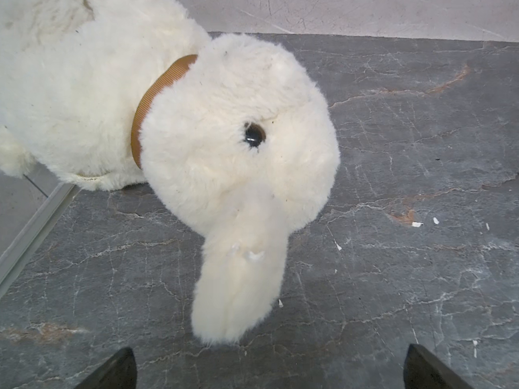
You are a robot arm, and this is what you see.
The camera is 6.4 inches above the floor.
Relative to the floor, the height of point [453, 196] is 0.0 inches.
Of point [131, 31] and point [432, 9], point [131, 31] is higher.
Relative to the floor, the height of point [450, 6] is 1.3 inches.
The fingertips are 2.3 inches off the floor.
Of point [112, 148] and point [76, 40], point [76, 40] is higher.
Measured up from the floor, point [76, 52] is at 4.0 inches.
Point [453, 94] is 0.0 inches above the floor.
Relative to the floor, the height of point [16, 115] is 3.1 inches.
